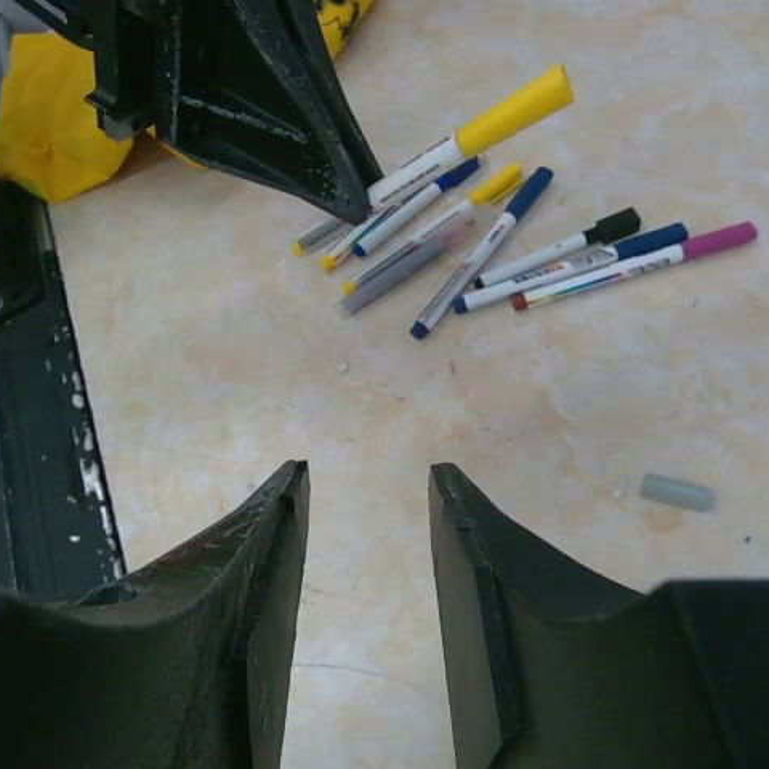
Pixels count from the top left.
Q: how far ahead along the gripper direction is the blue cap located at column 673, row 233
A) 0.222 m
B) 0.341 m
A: A
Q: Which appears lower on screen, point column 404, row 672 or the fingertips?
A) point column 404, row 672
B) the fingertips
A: A
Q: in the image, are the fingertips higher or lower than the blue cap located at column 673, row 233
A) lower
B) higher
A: A
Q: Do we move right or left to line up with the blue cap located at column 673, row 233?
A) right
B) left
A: A
